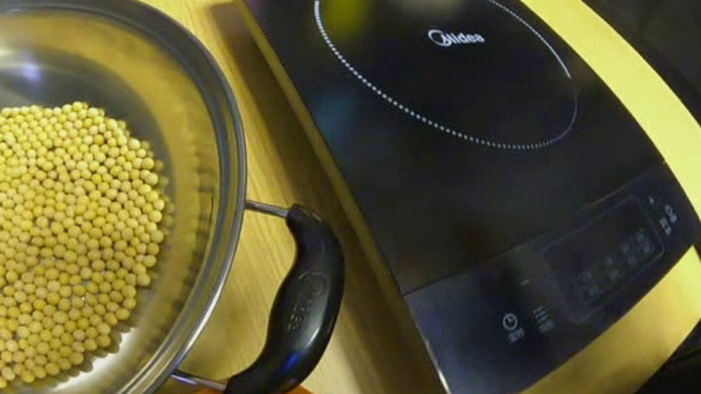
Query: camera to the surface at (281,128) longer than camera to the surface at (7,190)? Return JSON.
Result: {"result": true}
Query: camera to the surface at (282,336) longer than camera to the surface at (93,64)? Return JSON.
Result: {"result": false}
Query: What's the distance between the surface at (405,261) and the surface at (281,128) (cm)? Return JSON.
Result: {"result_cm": 13.4}
